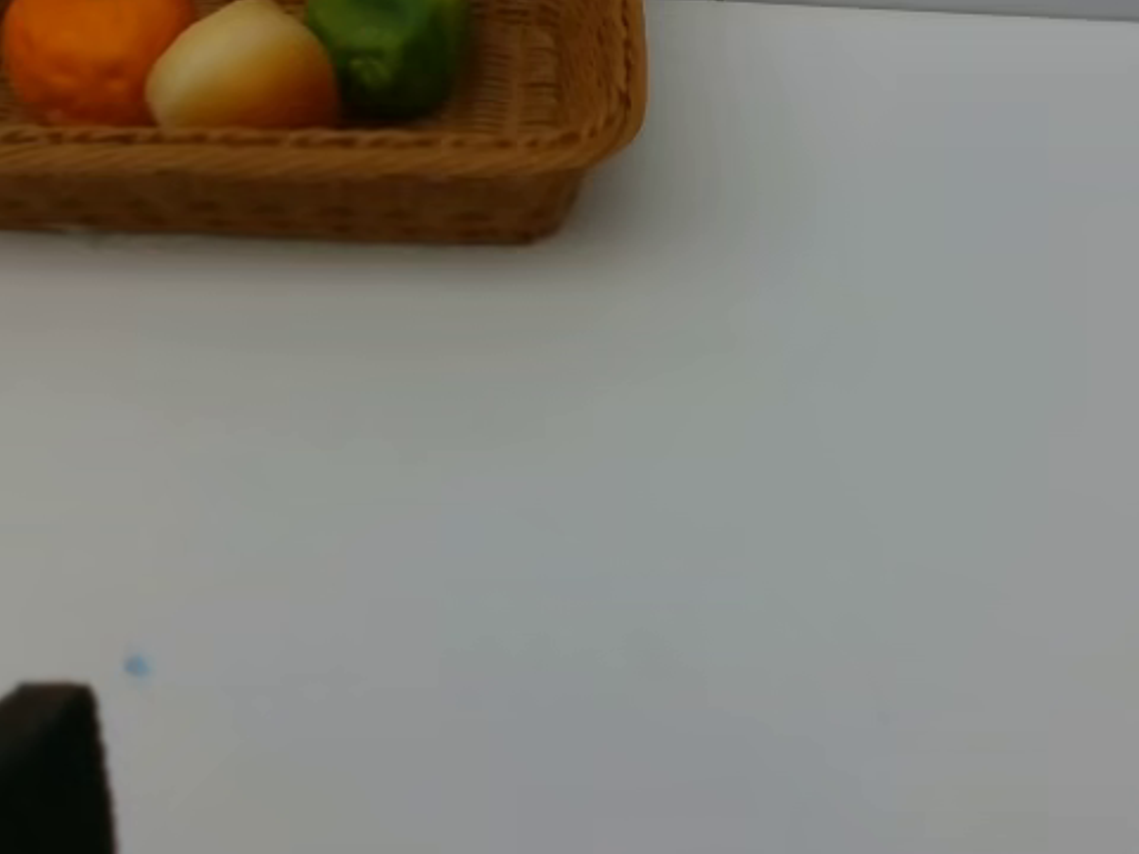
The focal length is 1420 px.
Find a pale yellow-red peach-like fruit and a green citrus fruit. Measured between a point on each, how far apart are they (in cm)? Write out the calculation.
Pale yellow-red peach-like fruit: pixel (243, 65), depth ≈ 52.0 cm
Green citrus fruit: pixel (392, 17), depth ≈ 56.1 cm
Offset across the image ≈ 5.6 cm
Depth offset = 56.1 − 52.0 = 4.1 cm
Distance = √(offset across the image² + depth offset²) = √(5.6² + 4.1²) = 6.9 cm
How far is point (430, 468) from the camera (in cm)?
48.3
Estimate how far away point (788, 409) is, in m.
0.508
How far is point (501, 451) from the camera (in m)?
0.489
